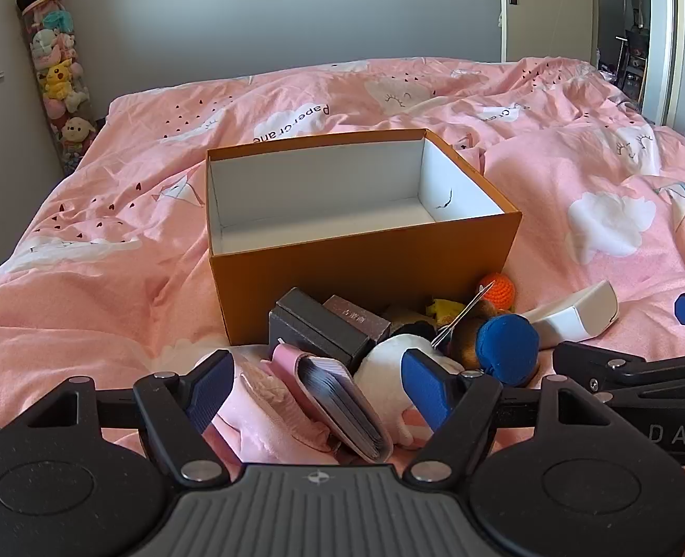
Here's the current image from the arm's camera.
What depth would a depth sensor at the camera report for the point at column 307, row 245? Use a full sentence.
=> The point at column 307, row 245 has a depth from the camera of 267 mm.
What depth would a depth sensor at the camera report for the point at column 94, row 365? Use a full sentence.
=> The point at column 94, row 365 has a depth from the camera of 212 mm.
What depth would a depth sensor at the camera report for the point at column 508, row 16? Use a full sentence.
=> The point at column 508, row 16 has a depth from the camera of 1478 mm.
What depth would a depth sensor at the camera report for the point at column 60, row 278? Use a full sentence.
=> The point at column 60, row 278 has a depth from the camera of 281 mm.
What depth would a depth sensor at the camera report for the point at column 384, row 1? Use a full sentence.
=> The point at column 384, row 1 has a depth from the camera of 1422 mm.
What depth would a depth sensor at the camera report for the point at column 280, row 296? Use a full sentence.
=> The point at column 280, row 296 has a depth from the camera of 296 mm.
